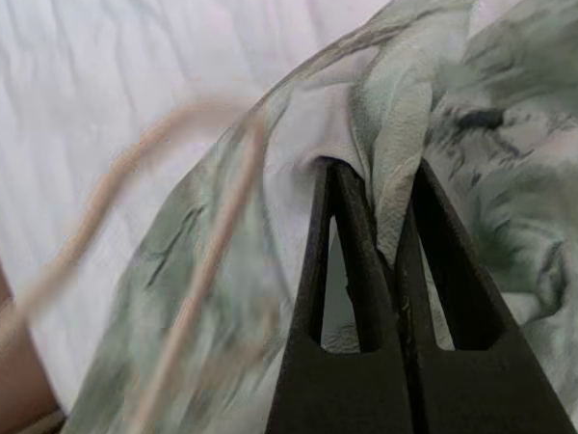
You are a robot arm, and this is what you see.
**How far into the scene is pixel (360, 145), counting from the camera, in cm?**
It's roughly 12.8 cm from the lens.

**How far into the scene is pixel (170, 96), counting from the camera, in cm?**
It's roughly 38.7 cm from the lens.

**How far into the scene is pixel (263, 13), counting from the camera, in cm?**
It's roughly 29.2 cm from the lens.

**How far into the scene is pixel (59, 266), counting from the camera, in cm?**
It's roughly 64.6 cm from the lens.

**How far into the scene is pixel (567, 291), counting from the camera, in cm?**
It's roughly 20.2 cm from the lens.

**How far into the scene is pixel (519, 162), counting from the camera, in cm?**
It's roughly 20.1 cm from the lens.

